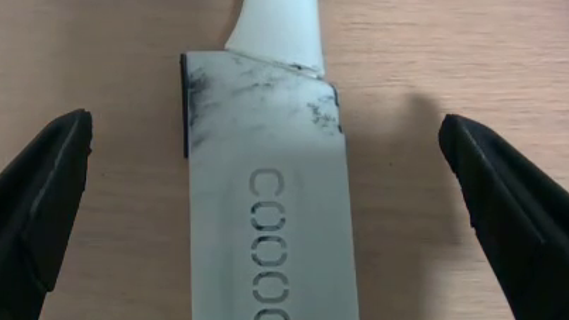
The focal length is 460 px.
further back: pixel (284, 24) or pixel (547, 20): Pixel (547, 20).
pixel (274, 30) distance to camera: 0.137 metres.
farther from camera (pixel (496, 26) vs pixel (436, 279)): Pixel (496, 26).
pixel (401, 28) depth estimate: 0.166 metres.
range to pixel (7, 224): 0.082 metres.
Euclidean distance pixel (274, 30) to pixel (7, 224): 0.090 metres.
